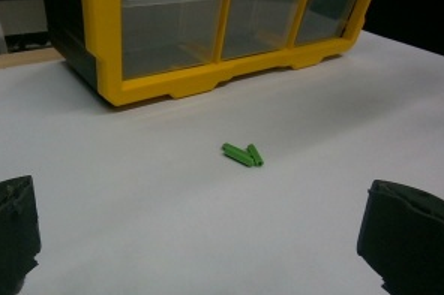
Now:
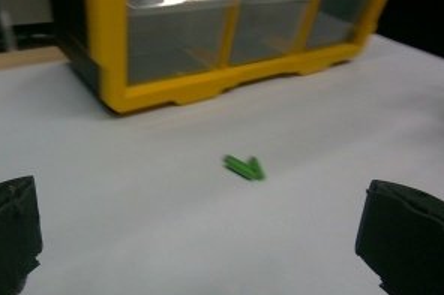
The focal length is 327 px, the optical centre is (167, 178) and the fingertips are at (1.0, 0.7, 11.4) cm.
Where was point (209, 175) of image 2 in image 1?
[207, 164]
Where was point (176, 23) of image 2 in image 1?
[170, 19]
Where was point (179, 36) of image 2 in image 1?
[173, 33]
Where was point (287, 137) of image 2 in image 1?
[283, 126]
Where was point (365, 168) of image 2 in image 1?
[362, 157]
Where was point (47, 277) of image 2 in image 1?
[44, 277]
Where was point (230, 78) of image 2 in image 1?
[224, 71]
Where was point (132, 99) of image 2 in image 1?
[129, 92]
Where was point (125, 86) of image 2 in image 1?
[121, 78]
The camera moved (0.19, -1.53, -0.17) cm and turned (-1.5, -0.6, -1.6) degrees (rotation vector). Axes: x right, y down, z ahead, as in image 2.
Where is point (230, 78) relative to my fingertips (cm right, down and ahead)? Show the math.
In image 1: (224, 71)
Lens distortion: small
Corrected for the turn = (224, 71) rotated by (1.5, 0.6, 1.6) degrees = (231, 63)
Parallax in y = 63 - 78 = -15 px
Pixels from centre = 63 - 178 = -115 px
Depth = (focal length · move down - pixels from centre · move ahead) / parallax = (327 · (-1.53) - (-115) · (-0.17)) / (-15) = (-500.31 - 19.55) / (-15) = -519.86 / (-15) = 34.7 cm
Right of the camera = (x - centre x) · depth / focal length = (230 - 167) · 34.7 / 327 = 6.7 cm
Down from the camera = (y - centre y) · depth / focal length = (78 - 178) · 34.7 / 327 = -10.6 cm
Offset = (right, down, depth) - fingertips = (6.7, -10.6, 34.7) - (1.0, 0.7, 11.4) = (5.7, -11.3, 23.3) cm
Would closing now pinch that exact spot? no
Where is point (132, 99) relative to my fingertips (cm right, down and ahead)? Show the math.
In image 1: (129, 92)
Lens distortion: small
Corrected for the turn = (129, 92) rotated by (1.5, 0.6, 1.6) degrees = (135, 82)
Parallax in y = 82 - 99 = -17 px
Pixels from centre = 82 - 178 = -96 px
Depth = (focal length · move down - pixels from centre · move ahead) / parallax = (327 · (-1.53) - (-96) · (-0.17)) / (-17) = (-500.31 - 16.32) / (-17) = -516.63 / (-17) = 30.4 cm
Right of the camera = (x - centre x) · depth / focal length = (132 - 167) · 30.4 / 327 = -3.3 cm
Down from the camera = (y - centre y) · depth / focal length = (99 - 178) · 30.4 / 327 = -7.3 cm
Offset = (right, down, depth) - fingertips = (-3.3, -7.3, 30.4) - (1.0, 0.7, 11.4) = (-4.3, -8.0, 19.0) cm
Would closing now pinch that exact spot? no
